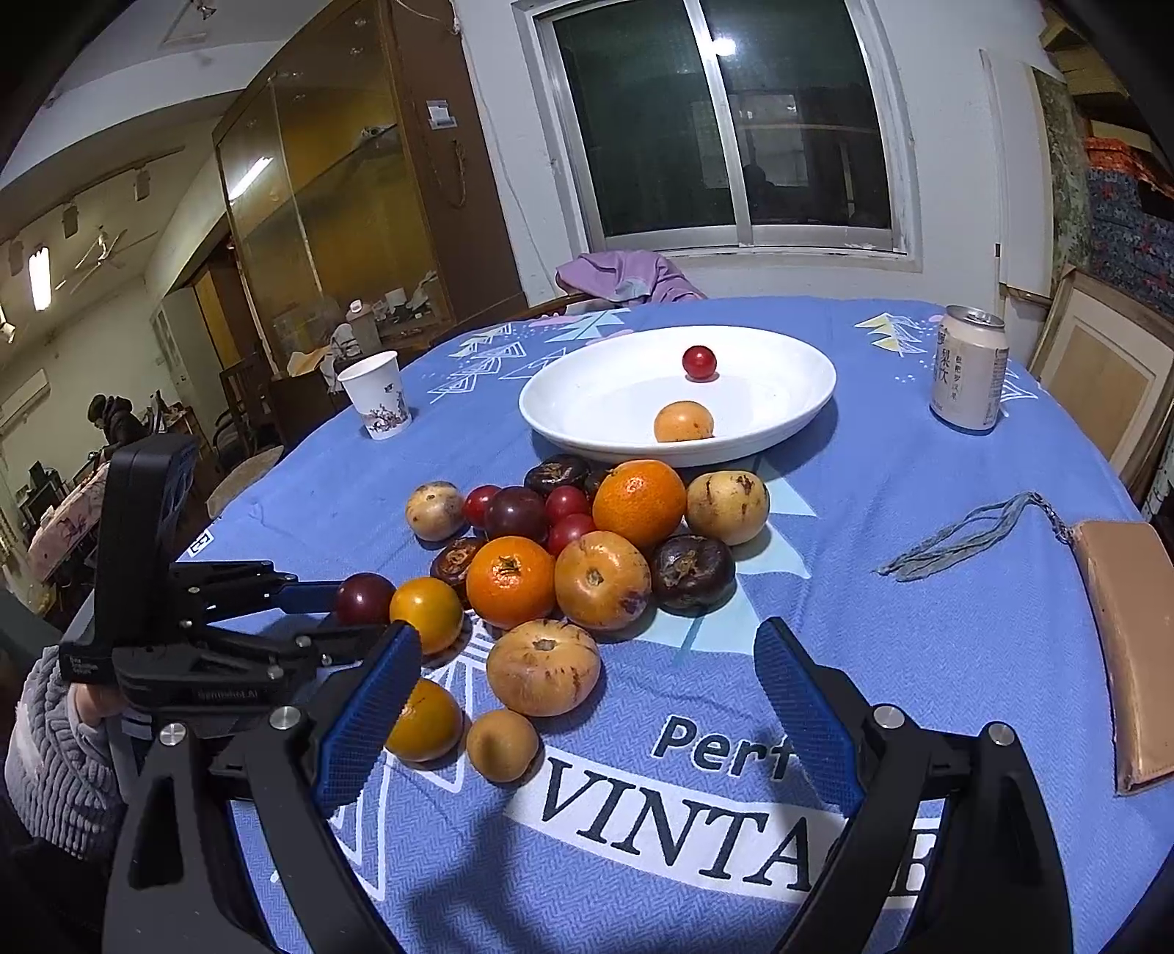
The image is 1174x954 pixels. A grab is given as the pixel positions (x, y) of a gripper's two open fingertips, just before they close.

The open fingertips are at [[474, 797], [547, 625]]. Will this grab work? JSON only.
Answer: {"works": true}

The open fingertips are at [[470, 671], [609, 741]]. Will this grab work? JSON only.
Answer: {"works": true}

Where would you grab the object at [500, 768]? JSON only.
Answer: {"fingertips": [[482, 666], [588, 742]]}

